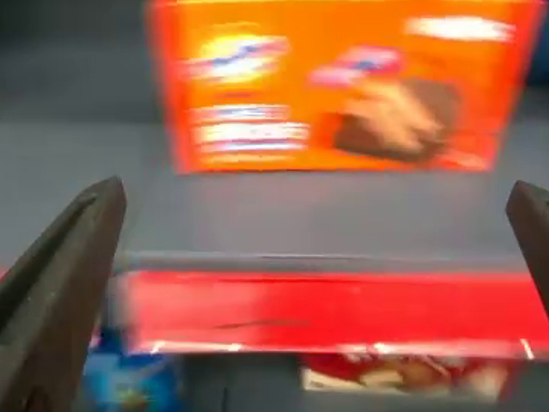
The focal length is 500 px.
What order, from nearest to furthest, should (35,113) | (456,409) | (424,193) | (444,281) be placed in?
(444,281)
(424,193)
(35,113)
(456,409)

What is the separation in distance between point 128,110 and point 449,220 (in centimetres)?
24.1

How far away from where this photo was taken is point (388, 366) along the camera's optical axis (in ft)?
2.023

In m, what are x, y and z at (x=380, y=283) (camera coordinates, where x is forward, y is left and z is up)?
(0.247, -0.053, -0.039)

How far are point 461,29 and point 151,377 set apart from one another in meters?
0.492

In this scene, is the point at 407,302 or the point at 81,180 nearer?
the point at 407,302

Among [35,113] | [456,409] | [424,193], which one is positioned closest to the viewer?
[424,193]

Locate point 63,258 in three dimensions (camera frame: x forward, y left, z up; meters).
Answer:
(0.097, 0.041, -0.010)

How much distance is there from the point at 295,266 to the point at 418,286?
6.3cm

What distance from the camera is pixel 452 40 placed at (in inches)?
10.43

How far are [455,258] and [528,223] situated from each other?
14.1 centimetres

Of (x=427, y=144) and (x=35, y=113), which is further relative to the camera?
(x=35, y=113)

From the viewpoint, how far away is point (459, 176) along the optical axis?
306 mm

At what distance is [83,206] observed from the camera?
0.361 ft

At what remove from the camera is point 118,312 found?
256 mm

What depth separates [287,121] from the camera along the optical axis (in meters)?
0.290

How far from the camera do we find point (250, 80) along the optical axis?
27.2cm

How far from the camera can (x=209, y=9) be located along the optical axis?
24.6 centimetres

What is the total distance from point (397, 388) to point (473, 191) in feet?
1.418

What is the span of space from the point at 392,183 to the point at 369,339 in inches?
3.76

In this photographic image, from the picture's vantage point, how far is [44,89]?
403mm

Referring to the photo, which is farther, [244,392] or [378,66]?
[244,392]

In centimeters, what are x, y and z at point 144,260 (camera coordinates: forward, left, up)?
(25.5, 6.6, -2.8)
